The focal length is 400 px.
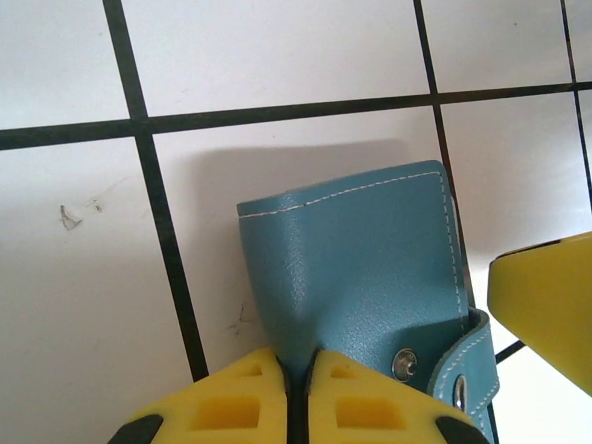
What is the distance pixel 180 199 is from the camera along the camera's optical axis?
94mm

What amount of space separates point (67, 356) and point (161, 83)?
64 millimetres

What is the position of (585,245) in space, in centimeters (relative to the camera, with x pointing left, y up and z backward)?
(-5.7, -0.5, -7.7)

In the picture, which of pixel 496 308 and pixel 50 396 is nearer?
pixel 50 396

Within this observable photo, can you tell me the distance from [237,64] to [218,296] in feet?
0.195

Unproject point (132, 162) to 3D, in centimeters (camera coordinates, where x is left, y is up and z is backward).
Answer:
(3.7, 1.3, -8.9)

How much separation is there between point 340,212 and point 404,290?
0.030 metres

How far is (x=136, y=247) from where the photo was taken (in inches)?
3.48

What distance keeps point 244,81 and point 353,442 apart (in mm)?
86

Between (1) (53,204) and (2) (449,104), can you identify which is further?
(2) (449,104)

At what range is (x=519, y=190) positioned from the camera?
0.162m

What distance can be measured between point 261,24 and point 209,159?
0.041 metres

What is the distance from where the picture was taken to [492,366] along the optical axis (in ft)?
0.387

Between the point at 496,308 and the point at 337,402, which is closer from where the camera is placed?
the point at 337,402

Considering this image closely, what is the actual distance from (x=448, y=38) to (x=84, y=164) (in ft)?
0.425

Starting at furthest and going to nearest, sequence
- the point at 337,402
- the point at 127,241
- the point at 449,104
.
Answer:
the point at 449,104 > the point at 127,241 > the point at 337,402

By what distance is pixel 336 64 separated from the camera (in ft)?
0.389

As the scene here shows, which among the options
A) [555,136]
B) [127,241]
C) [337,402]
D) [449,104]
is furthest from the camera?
[555,136]

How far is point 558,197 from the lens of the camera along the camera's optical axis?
0.177 meters

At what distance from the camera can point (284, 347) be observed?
0.084m

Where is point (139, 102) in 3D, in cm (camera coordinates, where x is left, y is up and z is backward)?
(3.6, 2.7, -9.0)

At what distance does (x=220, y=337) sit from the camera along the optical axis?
97 mm

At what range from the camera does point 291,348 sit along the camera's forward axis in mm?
83
